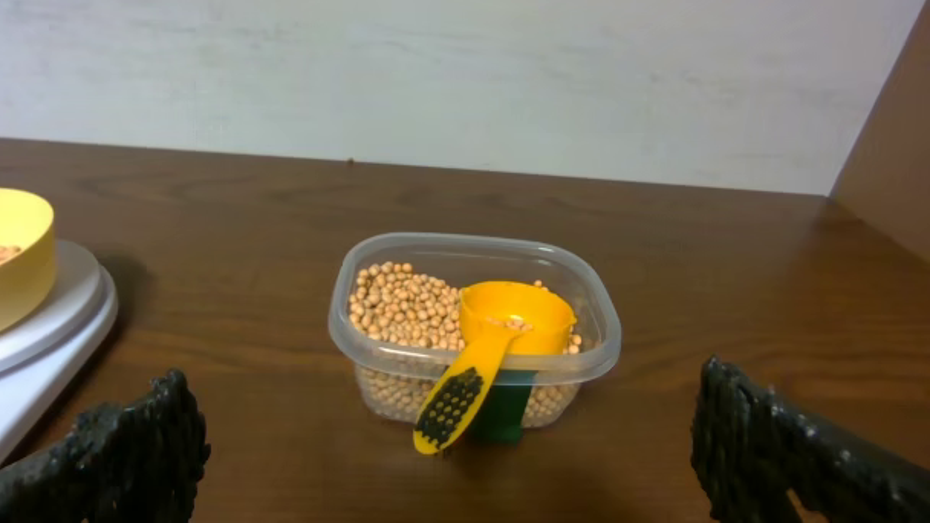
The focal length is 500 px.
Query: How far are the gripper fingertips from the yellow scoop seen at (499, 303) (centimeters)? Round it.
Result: roughly 22 centimetres
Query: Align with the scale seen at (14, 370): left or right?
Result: left
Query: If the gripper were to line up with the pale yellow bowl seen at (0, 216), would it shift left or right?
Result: left
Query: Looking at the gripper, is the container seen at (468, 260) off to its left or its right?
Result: right
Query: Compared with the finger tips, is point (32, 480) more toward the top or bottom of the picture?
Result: bottom
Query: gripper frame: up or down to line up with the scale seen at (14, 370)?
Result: down
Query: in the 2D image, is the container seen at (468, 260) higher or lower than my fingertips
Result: higher
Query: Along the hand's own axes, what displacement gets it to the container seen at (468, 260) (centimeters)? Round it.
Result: right 2 centimetres; down 8 centimetres; forward 22 centimetres
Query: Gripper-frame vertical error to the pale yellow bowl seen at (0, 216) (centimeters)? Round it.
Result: down 4 centimetres
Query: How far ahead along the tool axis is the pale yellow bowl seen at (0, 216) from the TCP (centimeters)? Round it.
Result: roughly 21 centimetres
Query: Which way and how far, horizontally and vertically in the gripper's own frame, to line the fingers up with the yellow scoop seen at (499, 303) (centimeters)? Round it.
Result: right 4 centimetres; down 9 centimetres
